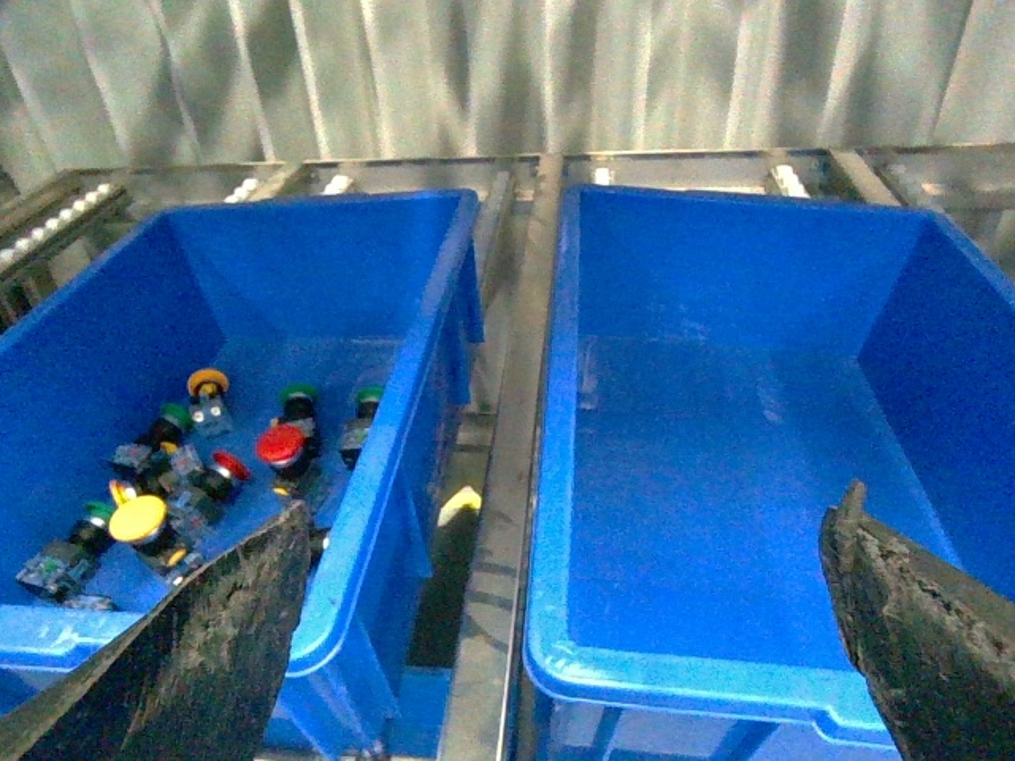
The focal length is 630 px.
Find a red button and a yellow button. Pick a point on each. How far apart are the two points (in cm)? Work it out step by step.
Red button: at (279, 443), depth ~ 52.2 cm
Yellow button: at (138, 516), depth ~ 47.5 cm
Gap across the image ~ 10.5 cm
Depth gap = 52.2 - 47.5 = 4.7 cm
Straight-line distance = sqrt(gap across the image**2 + depth gap**2) = sqrt(10.5**2 + 4.7**2) = 11.5 cm
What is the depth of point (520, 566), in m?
0.465
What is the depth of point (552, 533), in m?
0.302
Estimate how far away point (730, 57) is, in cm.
103.3
